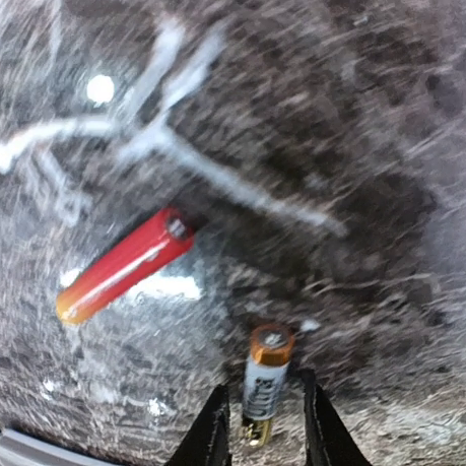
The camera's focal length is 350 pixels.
In this photo, which way should my eyes move to go from the small red cylindrical battery seen at <163, 238> to the copper-and-black battery seen at <271, 339>, right or left?

right

Which is horizontally closer to the image's left edge, the copper-and-black battery seen at <271, 339> or the small red cylindrical battery seen at <163, 238>?

the small red cylindrical battery

If each object's y is its pixel distance from the top edge of the image, which is farther from zero, the copper-and-black battery seen at <271, 339> or the small red cylindrical battery seen at <163, 238>?

the copper-and-black battery

